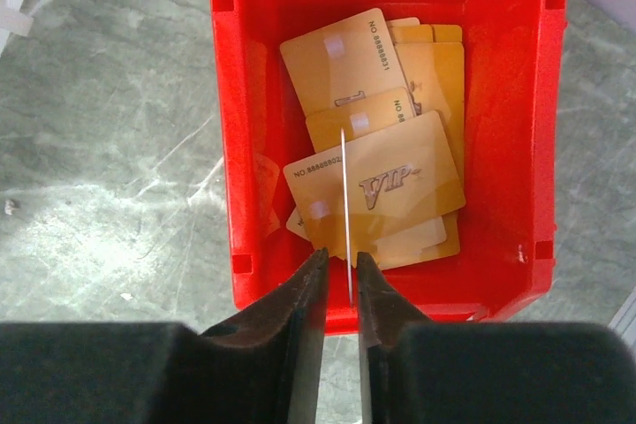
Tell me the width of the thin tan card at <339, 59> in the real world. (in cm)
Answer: 3.8 cm
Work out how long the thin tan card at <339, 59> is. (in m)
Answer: 0.054 m
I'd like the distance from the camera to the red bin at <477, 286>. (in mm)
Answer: 193 mm
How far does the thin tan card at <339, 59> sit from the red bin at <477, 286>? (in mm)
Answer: 134 mm
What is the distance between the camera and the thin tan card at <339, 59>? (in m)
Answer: 0.192 m
